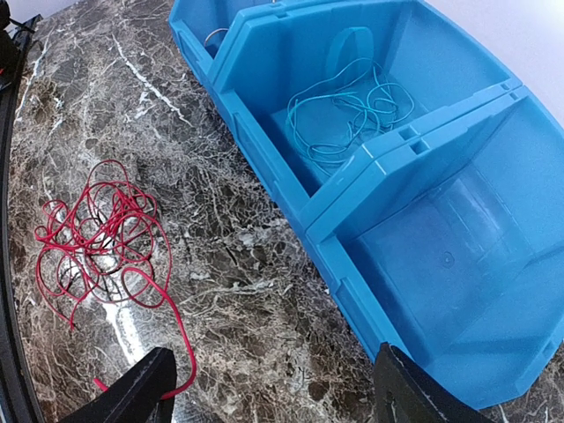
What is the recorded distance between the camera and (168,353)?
9.5 centimetres

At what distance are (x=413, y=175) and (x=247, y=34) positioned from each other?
0.523 feet

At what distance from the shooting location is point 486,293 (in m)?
0.225

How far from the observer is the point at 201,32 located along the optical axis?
12.79 inches

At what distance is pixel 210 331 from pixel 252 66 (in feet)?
0.712

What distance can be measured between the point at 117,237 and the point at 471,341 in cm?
30.9

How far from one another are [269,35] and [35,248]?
0.296 meters

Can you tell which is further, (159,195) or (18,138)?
(18,138)

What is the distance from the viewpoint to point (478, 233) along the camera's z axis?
250 mm

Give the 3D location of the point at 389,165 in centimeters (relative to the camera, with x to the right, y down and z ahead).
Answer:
(6.0, -2.4, 14.8)

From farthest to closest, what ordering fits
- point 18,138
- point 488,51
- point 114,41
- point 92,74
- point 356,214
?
point 114,41
point 92,74
point 18,138
point 488,51
point 356,214

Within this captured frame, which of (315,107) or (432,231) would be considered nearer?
(432,231)

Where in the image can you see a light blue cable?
[348,115]

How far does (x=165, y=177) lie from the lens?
0.891 feet

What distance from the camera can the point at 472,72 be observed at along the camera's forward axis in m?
0.229

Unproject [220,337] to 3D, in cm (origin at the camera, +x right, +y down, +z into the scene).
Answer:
(-4.0, 9.5, 21.5)

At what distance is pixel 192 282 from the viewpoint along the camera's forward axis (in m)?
0.232

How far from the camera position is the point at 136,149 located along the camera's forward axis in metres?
0.285
